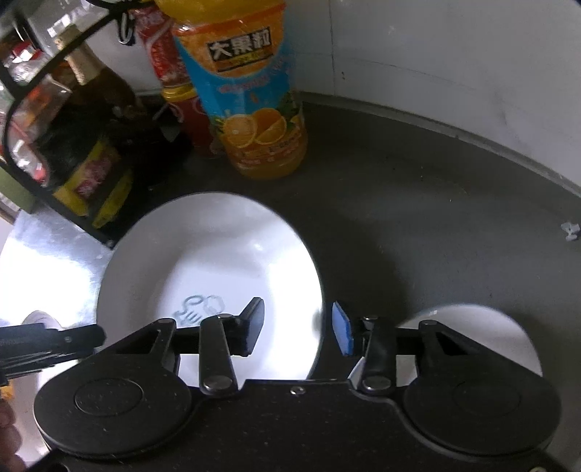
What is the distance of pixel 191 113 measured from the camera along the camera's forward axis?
0.223m

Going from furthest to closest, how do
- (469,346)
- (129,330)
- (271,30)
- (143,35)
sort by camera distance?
(129,330), (143,35), (271,30), (469,346)

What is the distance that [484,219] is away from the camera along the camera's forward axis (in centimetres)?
21.7

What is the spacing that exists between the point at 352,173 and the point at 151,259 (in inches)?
8.16

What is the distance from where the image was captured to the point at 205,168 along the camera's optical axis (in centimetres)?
28.1

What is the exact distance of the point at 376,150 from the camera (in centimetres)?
25.7

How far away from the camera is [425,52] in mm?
156

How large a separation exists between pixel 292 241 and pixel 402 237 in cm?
9.8

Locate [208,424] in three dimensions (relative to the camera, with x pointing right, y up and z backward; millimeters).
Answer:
(-18, -37, -42)

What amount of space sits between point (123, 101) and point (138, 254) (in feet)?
0.548

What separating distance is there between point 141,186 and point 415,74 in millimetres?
301

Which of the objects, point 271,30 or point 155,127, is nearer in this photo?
point 271,30

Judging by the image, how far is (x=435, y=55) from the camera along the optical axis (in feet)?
0.506

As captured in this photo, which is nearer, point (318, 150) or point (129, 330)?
point (129, 330)

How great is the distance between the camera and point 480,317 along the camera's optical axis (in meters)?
0.157

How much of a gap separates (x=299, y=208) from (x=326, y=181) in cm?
3.9

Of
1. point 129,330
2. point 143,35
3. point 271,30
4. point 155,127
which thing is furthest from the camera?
point 155,127

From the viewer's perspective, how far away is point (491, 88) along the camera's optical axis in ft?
0.501

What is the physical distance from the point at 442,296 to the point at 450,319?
0.037 meters

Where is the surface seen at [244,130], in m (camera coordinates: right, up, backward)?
(-0.042, 0.085, -0.193)

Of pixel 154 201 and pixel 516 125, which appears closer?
pixel 516 125

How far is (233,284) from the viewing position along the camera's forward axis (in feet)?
0.711

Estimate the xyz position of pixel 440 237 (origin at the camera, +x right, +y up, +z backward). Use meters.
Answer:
(0.126, 0.002, -0.216)
